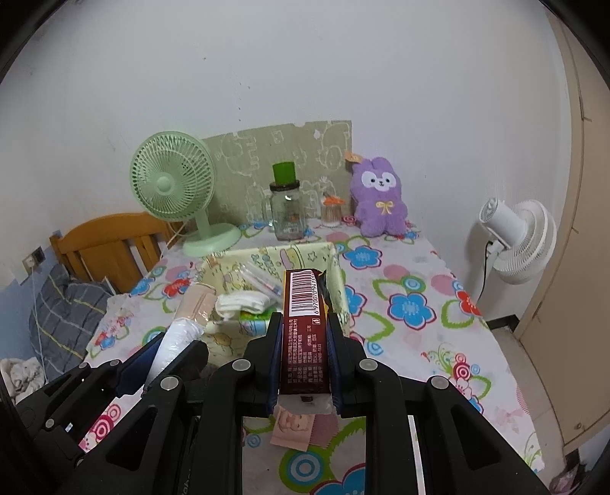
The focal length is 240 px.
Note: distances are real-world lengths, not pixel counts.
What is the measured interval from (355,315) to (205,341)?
0.217 m

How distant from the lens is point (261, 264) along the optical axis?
353 mm

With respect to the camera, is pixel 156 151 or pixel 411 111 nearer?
pixel 156 151

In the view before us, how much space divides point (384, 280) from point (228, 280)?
0.887 ft

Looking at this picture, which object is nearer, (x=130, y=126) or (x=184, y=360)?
(x=184, y=360)

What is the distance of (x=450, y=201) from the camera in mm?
639

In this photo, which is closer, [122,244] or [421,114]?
[421,114]

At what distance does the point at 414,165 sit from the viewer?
0.592 metres

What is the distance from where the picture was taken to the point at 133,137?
53.8 centimetres

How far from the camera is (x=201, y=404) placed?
2.42 inches

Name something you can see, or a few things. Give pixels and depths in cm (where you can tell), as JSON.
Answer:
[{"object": "roll", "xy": [171, 342], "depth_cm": 12.2}, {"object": "white fan", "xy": [522, 243]}, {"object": "basket", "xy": [224, 342], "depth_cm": 23.4}, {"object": "pink packet", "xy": [293, 428], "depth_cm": 20.1}, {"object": "dark red tissue pack", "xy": [305, 335], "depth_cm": 9.9}, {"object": "green pack", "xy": [253, 316]}]

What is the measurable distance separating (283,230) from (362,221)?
193mm

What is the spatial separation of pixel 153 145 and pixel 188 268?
0.296 meters

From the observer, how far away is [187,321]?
0.135m

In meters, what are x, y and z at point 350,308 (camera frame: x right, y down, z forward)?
(0.075, 0.074, 0.358)

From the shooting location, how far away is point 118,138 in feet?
1.741

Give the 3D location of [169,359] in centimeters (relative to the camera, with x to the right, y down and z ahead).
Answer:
(-8.1, 5.9, 11.6)

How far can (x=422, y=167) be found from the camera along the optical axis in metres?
0.591
